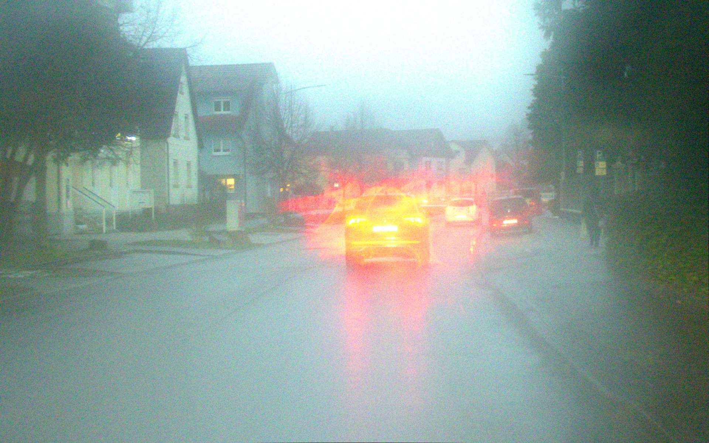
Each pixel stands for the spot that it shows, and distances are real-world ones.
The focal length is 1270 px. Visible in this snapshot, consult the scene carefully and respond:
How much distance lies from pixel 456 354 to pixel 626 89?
7.26 meters

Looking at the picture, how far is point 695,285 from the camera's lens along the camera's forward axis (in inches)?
673

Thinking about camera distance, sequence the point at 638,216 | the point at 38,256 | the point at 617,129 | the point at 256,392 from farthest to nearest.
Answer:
the point at 38,256 → the point at 638,216 → the point at 617,129 → the point at 256,392

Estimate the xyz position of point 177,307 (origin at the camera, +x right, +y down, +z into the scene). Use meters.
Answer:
(-2.43, 1.26, 17.64)

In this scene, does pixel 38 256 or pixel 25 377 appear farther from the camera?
pixel 38 256

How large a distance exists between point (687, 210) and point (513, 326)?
446 cm

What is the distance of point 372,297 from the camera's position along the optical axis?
26512 millimetres

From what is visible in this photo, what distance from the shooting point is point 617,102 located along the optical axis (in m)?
18.4

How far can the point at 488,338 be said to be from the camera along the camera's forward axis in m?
13.6

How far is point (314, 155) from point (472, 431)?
6243 cm

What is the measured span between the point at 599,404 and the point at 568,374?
1490 mm

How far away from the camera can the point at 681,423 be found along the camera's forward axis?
7921 mm

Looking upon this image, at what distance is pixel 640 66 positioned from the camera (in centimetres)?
1685

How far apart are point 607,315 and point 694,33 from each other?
133 inches

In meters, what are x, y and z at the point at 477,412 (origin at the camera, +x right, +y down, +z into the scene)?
(0.88, 1.36, 8.86)

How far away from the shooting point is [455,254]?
26502mm

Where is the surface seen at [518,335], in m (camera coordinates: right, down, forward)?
(1.79, 1.26, 13.66)

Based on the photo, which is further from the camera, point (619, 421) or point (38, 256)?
point (38, 256)

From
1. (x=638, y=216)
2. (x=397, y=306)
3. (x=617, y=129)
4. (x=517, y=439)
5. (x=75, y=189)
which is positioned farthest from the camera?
(x=75, y=189)

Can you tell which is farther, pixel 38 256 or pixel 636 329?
pixel 38 256

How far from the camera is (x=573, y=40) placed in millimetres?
19290

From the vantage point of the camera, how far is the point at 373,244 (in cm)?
2660

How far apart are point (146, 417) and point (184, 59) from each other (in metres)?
25.1
